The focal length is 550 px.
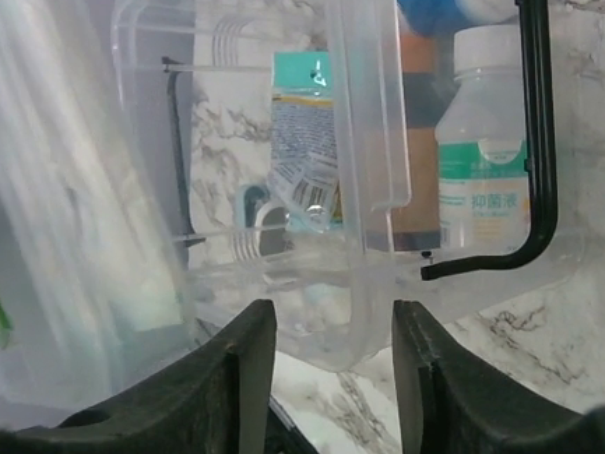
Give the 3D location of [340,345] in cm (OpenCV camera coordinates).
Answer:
(1.1, 3.6, 16.4)

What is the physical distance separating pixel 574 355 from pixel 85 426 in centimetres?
21.8

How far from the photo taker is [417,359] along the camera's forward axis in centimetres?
10.0

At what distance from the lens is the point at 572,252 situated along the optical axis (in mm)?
223

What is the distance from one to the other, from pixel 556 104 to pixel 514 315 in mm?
99

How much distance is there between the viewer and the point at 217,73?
1.641 feet

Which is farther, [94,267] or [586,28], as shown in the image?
[586,28]

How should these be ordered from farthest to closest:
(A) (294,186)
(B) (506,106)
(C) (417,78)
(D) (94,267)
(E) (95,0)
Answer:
(E) (95,0) → (A) (294,186) → (C) (417,78) → (B) (506,106) → (D) (94,267)

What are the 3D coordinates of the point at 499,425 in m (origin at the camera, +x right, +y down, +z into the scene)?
(0.024, 0.024, 0.064)

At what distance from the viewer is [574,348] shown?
0.228 m

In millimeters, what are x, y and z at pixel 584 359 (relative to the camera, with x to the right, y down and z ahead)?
(122, 57, 225)

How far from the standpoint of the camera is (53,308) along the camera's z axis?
0.443 feet

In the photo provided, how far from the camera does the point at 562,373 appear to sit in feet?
0.771

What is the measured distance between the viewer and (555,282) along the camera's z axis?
0.233m

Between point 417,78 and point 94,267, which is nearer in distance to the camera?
point 94,267

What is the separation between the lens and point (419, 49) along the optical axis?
25.1 centimetres

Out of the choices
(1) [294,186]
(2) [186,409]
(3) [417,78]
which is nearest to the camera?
(2) [186,409]

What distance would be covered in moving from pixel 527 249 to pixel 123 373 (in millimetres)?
115

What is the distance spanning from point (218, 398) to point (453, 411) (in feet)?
0.118

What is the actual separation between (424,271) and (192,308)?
0.239ft

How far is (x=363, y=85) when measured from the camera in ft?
0.456

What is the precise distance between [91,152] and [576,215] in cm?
18.7

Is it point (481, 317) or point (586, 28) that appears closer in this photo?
point (586, 28)
